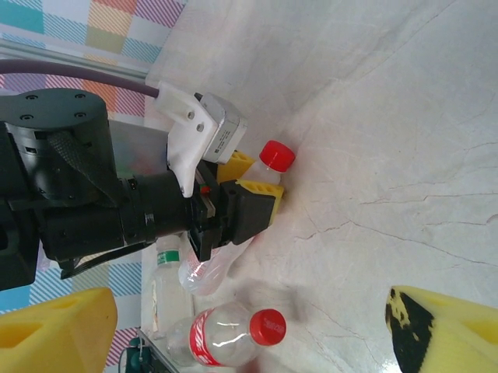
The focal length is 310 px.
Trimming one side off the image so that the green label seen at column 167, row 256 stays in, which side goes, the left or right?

right

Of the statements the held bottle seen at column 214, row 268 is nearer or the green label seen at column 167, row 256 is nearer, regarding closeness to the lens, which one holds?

the held bottle is nearer

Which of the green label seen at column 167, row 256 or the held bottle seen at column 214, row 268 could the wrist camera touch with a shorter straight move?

the held bottle

